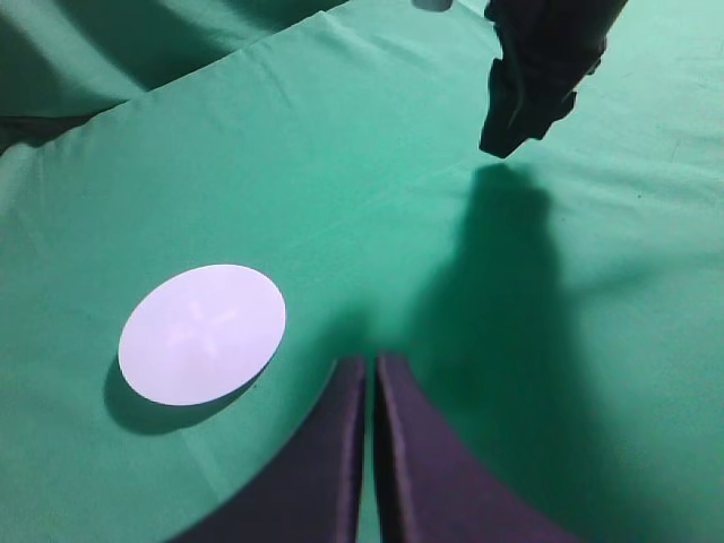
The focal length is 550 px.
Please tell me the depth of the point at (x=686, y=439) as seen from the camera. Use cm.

27.6 cm

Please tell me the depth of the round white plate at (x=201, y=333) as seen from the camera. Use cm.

39.5 cm

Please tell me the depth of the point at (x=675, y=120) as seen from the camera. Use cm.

42.1 cm

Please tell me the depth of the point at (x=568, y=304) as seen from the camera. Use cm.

34.2 cm

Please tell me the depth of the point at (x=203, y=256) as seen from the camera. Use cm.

46.0 cm

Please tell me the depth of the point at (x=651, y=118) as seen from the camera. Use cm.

42.9 cm

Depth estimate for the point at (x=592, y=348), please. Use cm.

32.0 cm

